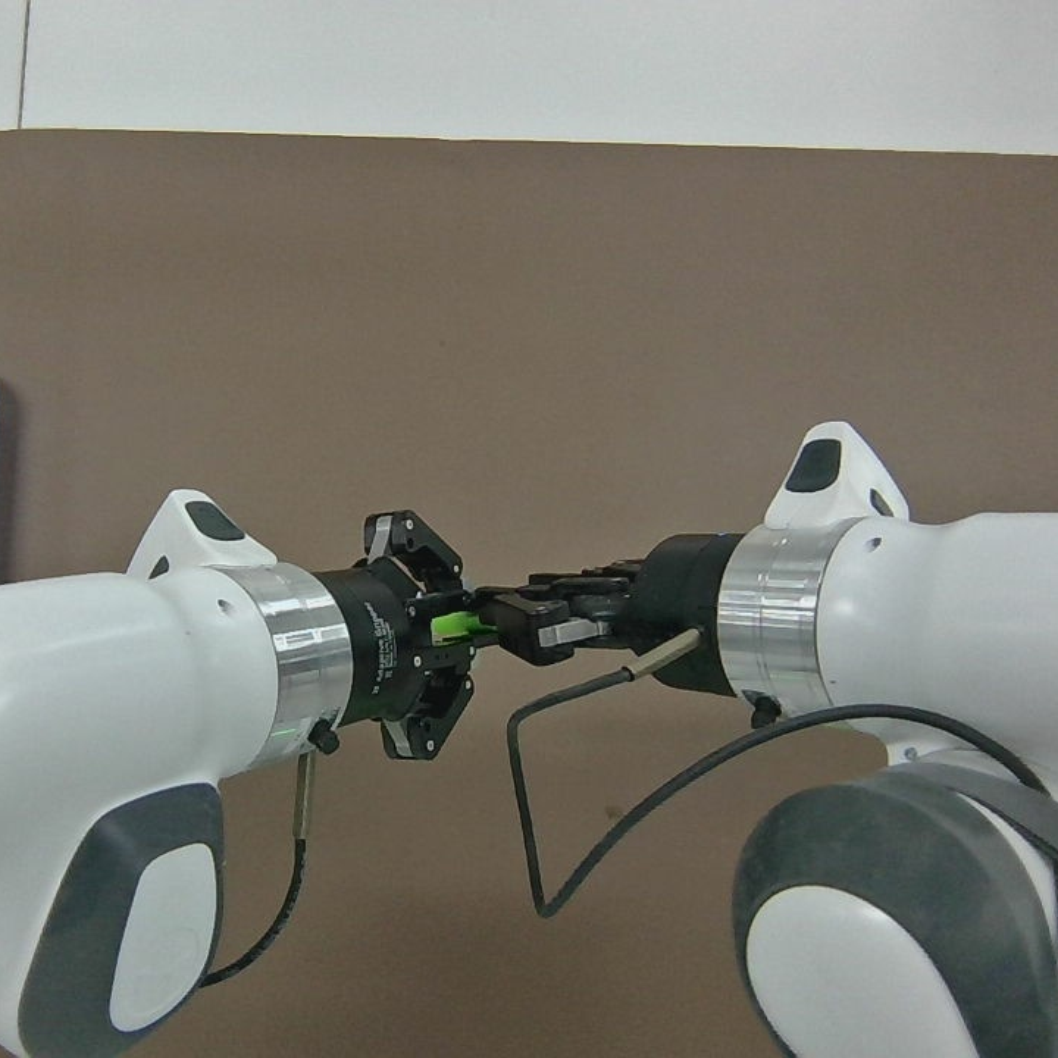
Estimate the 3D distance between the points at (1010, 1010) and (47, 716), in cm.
29.1
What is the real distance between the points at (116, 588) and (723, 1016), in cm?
69.1
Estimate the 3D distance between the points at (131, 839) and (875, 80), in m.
0.956
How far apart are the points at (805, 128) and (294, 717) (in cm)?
80.6
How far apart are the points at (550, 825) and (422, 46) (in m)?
0.720
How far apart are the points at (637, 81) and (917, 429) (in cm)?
41.2
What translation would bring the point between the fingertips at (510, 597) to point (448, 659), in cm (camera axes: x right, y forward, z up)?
-3.7, -5.4, -3.0
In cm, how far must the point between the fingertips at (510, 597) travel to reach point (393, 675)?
14.3
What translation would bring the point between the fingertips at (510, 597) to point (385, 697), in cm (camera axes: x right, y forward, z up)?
-6.8, -12.0, -3.9
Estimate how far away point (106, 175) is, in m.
0.925
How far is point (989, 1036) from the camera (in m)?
0.274
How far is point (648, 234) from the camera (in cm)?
92.8
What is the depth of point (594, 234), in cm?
92.6
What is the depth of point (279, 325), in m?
0.908
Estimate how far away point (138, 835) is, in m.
0.345
